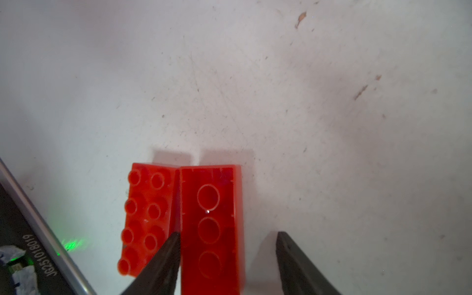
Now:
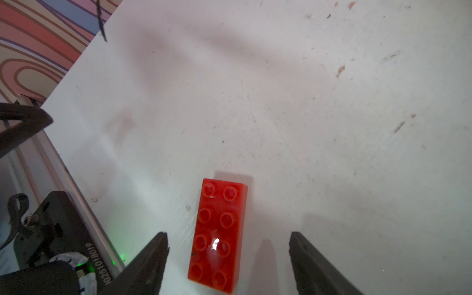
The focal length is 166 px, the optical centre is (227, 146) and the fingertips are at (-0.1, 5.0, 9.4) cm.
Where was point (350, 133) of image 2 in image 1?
[304, 102]
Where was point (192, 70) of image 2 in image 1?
[126, 24]
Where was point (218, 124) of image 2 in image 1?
[158, 94]
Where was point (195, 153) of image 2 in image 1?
[132, 131]
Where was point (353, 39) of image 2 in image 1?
out of view
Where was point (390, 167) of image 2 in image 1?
[344, 141]
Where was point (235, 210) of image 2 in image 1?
[163, 199]
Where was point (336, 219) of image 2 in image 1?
[281, 202]
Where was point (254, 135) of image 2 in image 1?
[198, 108]
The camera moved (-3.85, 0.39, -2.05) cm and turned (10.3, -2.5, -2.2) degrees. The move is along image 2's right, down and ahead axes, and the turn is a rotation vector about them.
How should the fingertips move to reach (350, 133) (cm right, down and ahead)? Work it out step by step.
In image 1: (304, 102)
Lens distortion: small
Without the rotation = (304, 102) rotated by (-10.3, 2.5, 2.2) degrees = (312, 135)
Parallax in x = 312 - 350 = -38 px
Pixels from centre = 312 - 227 = 85 px
Depth = (focal length * move right - pixels from centre * move ahead) / parallax = (166 * (-3.85) - 85 * (-2.05)) / (-38) = (-639.1 - (-174.25)) / (-38) = -464.85 / (-38) = 12.2 cm
Right of the camera = (x - centre x) * depth / focal length = (350 - 227) * 12.2 / 166 = 9.0 cm
Down from the camera = (y - centre y) * depth / focal length = (133 - 146) * 12.2 / 166 = -1.0 cm
Offset = (right, down, depth) - fingertips = (9.0, -1.0, 12.2) - (-0.1, 5.0, 9.4) = (9.1, -6.0, 2.8) cm
Between the fingers? no
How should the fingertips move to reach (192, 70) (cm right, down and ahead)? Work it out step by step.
In image 1: (126, 24)
Lens distortion: small
Without the rotation = (126, 24) rotated by (-10.3, 2.5, 2.2) degrees = (149, 64)
Parallax in x = 149 - 192 = -43 px
Pixels from centre = 149 - 227 = -78 px
Depth = (focal length * move right - pixels from centre * move ahead) / parallax = (166 * (-3.85) - (-78) * (-2.05)) / (-43) = (-639.1 - 159.9) / (-43) = -799 / (-43) = 18.6 cm
Right of the camera ~ -4.0 cm
Down from the camera ~ -8.0 cm
Offset = (right, down, depth) - fingertips = (-4.0, -8.0, 18.6) - (-0.1, 5.0, 9.4) = (-3.9, -13.0, 9.2) cm
Between the fingers? no
